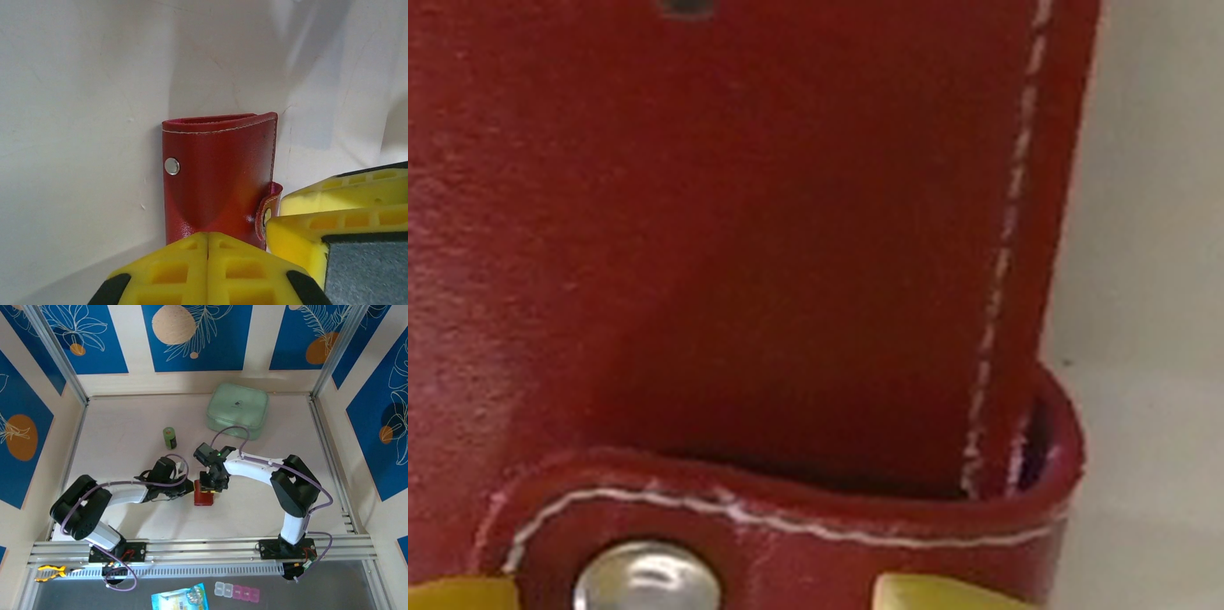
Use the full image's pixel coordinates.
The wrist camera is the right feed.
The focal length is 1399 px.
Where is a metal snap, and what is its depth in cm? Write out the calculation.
Pixel: (647, 601)
Edges: (572, 597), (721, 597)
Span in the image = 721 - 572 = 149 px
Actual span ≈ 1.0 cm
Depth = focal length * actual span / span in the image = 1399 * 1.0 / 149 = 9.4 cm
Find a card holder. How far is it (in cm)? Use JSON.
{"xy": [544, 260], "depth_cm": 8.9}
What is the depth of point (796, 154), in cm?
8.5
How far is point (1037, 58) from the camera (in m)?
0.082
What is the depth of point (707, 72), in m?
0.083
